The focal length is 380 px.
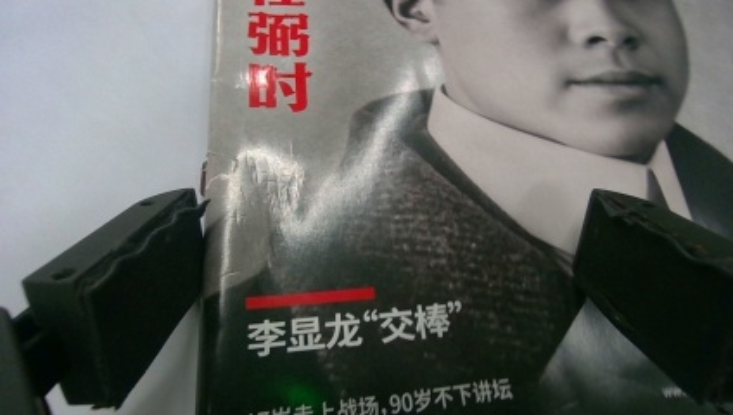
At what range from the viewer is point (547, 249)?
0.296ft

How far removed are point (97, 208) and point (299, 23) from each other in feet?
0.241

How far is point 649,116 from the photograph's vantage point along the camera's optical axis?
0.344ft

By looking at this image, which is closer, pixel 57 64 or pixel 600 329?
pixel 600 329

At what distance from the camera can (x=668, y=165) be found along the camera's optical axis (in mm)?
101

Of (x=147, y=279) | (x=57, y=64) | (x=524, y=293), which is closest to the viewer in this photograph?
(x=147, y=279)

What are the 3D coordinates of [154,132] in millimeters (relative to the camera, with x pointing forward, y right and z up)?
(107, -61, 22)

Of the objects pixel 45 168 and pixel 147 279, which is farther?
pixel 45 168

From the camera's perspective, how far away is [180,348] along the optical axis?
0.082 meters

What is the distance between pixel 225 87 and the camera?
0.314ft

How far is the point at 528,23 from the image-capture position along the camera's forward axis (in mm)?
110

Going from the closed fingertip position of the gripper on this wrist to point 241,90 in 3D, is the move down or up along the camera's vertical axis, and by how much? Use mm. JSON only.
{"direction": "up", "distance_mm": 32}

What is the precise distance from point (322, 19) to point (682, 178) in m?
0.107

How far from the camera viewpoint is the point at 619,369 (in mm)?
83

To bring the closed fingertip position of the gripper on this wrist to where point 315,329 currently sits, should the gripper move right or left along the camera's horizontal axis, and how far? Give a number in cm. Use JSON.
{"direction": "left", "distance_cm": 2.1}

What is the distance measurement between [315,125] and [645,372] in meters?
0.095

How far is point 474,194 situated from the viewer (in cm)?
9.3

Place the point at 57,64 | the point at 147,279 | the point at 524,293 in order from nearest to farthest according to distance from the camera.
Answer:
the point at 147,279 < the point at 524,293 < the point at 57,64

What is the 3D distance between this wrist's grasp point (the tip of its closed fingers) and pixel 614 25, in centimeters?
8.8

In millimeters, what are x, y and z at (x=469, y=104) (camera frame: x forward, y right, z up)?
(103, 28, 28)

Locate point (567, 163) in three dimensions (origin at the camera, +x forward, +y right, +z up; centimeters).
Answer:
(9.9, 5.3, 1.2)

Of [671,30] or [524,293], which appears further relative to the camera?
[671,30]

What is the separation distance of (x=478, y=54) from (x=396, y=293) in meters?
0.071

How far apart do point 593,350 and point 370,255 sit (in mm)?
55

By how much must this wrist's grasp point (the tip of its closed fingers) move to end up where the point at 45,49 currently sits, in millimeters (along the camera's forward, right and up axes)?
(3, -109, 51)

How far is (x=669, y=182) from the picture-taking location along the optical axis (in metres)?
0.100

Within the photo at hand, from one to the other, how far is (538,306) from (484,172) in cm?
3.5
